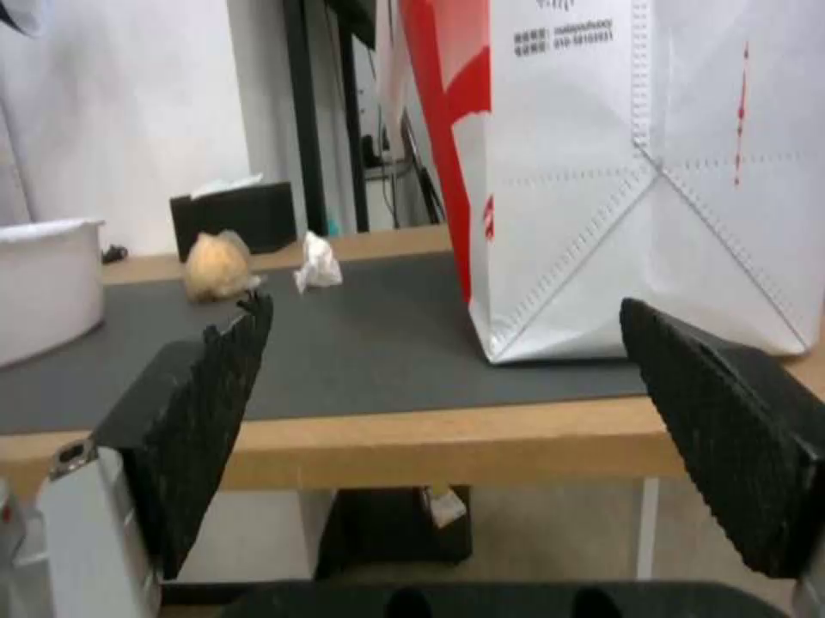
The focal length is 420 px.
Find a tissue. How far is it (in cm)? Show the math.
Location: (319, 271)
Opposite edges: (307, 232), (320, 286)
Size in pixels = √((320 − 307)² + (286 − 232)²) = 56 px
Physical size ≈ 6.8 cm
Distance = focal length × physical size ÷ size in pixels = 420 × 6.8 ÷ 56 = 51.0 cm
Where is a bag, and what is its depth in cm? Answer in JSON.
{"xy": [628, 147], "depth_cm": 25.3}
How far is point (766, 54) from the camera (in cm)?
23.4
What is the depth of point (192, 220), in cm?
81.2
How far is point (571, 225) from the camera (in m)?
0.27
